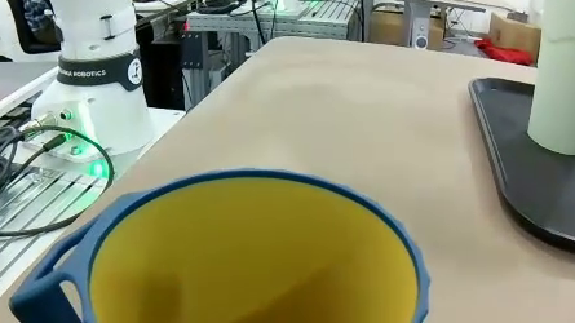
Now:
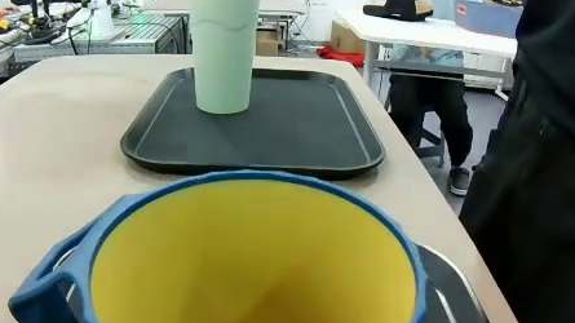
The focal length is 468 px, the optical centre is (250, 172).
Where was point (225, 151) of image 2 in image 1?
out of view
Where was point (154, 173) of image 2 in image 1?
[550, 246]
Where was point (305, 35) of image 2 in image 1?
[463, 24]
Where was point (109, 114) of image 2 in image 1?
[424, 134]
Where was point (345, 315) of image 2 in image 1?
out of view
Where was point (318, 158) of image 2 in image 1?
out of view
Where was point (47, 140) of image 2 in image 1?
[366, 168]
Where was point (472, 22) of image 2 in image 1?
out of view
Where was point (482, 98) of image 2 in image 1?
out of view
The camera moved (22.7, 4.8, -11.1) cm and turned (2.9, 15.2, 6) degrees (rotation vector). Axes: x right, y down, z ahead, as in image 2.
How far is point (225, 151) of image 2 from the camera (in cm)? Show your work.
Match in image 1: out of view, so can't triangulate
Estimated depth ≈ 47.3 cm
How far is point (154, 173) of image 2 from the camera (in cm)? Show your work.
Match in image 1: (550, 246)
Lens distortion: too large to triangulate
Estimated depth ≈ 43.5 cm
